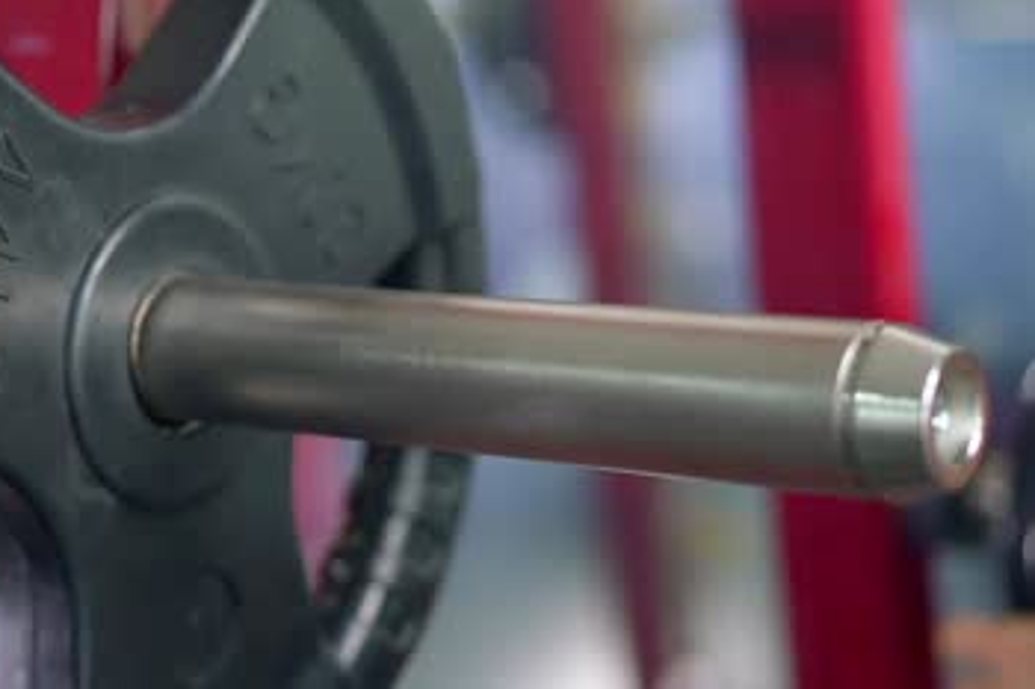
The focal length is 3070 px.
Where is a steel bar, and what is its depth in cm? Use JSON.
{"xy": [572, 385], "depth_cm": 95.9}
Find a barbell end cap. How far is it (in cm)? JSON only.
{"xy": [912, 412], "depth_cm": 88.5}
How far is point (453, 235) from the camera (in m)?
1.216
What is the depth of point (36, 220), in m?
1.019
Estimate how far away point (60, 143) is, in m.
1.032
